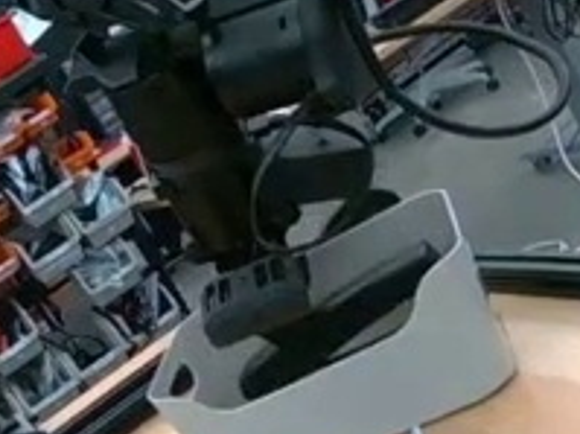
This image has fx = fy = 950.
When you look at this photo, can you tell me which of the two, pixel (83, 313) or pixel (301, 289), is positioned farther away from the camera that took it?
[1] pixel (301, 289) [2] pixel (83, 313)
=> 2
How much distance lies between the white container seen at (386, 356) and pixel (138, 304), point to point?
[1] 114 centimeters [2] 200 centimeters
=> 2
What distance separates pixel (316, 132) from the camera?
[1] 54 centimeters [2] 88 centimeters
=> 1
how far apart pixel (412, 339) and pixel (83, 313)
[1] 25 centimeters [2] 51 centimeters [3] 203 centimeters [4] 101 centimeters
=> 3
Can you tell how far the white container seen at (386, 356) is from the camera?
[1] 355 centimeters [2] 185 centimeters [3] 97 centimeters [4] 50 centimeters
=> 4
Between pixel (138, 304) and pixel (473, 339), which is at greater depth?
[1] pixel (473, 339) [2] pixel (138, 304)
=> 2
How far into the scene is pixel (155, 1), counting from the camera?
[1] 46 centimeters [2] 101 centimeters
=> 1
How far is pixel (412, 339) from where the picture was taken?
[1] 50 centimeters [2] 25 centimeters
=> 1
